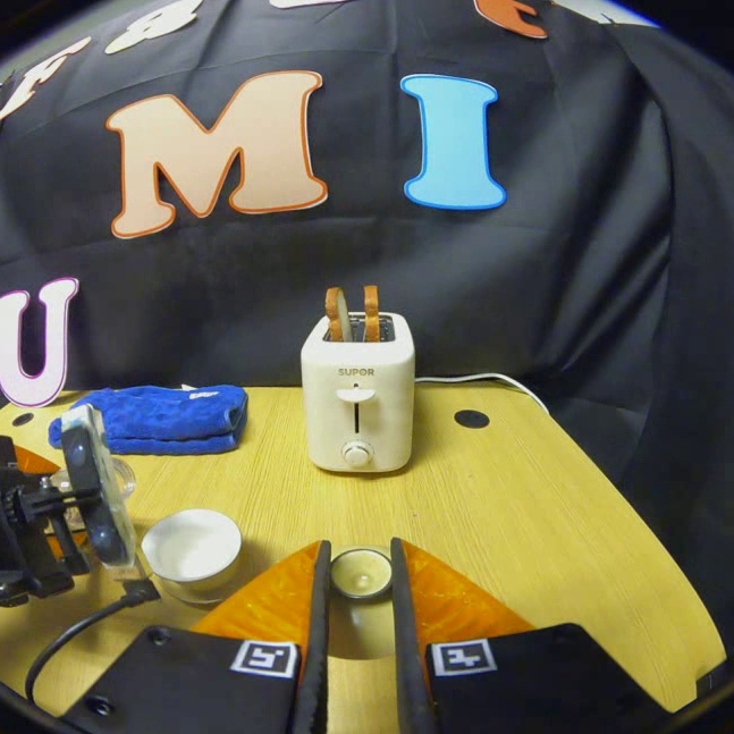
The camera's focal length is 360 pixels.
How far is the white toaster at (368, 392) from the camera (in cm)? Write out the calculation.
Real size ≈ 11.9 cm
Edges: (303, 392), (413, 392)
Apparent size = 413 − 303 = 110 px
Depth = focal length × real size ÷ apparent size = 360 × 11.9 ÷ 110 = 38.9 cm
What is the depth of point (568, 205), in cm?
46.6
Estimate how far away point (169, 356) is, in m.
0.649
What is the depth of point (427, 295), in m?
0.581
